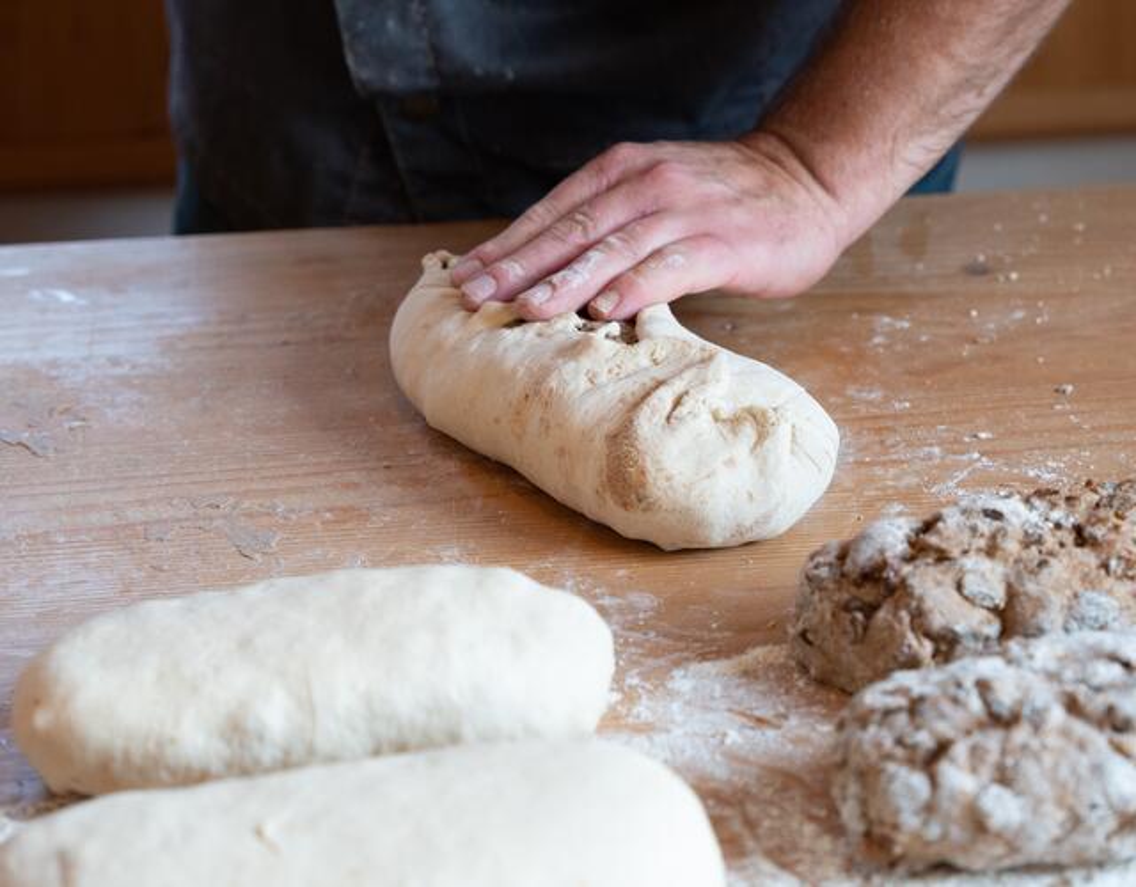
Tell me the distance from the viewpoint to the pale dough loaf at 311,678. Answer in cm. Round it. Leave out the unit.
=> 99
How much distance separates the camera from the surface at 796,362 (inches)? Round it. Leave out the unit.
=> 52
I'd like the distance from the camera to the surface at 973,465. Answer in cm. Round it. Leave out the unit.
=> 122
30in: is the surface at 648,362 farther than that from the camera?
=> Yes
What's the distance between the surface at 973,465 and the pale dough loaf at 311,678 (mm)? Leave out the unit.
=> 409
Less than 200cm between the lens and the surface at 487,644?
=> Yes
